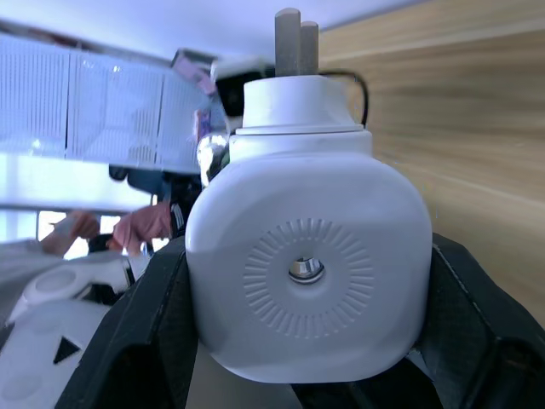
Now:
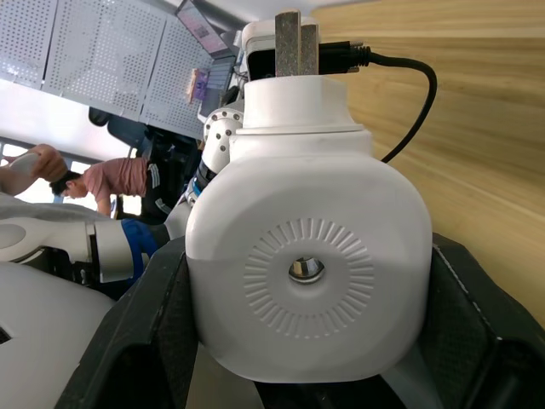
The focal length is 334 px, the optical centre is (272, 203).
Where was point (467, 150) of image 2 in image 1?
[430, 139]
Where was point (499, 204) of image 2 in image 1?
[462, 180]
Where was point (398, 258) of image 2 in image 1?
moved
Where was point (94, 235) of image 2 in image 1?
[129, 269]
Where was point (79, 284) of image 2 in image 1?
hidden
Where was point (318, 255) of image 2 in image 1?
moved
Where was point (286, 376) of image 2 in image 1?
moved
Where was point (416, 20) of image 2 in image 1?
[371, 36]
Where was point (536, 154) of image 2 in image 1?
[482, 131]
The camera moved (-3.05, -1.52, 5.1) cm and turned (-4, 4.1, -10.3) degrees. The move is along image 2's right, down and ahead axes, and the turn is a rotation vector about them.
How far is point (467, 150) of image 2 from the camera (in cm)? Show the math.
In image 1: (430, 139)
Lens distortion: small
Corrected for the turn = (430, 139) rotated by (4, -4.1, 10.3) degrees = (414, 144)
Disparity in x = 414 - 467 = -53 px
Pixels from centre = 414 - 272 = 142 px
Depth = (focal length · move right - pixels from centre · move ahead) / disparity = (334 · (-3.05) - 142 · 5.1) / (-53) = (-1018.7 - 724.2) / (-53) = -1742.9 / (-53) = 32.9 cm
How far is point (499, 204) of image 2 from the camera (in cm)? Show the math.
In image 1: (462, 180)
Lens distortion: small
Corrected for the turn = (462, 180) rotated by (4, -4.1, 10.3) degrees = (435, 189)
Disparity in x = 435 - 499 = -64 px
Pixels from centre = 435 - 272 = 163 px
Depth = (focal length · move right - pixels from centre · move ahead) / disparity = (334 · (-3.05) - 163 · 5.1) / (-64) = (-1018.7 - 831.3) / (-64) = -1850 / (-64) = 28.9 cm
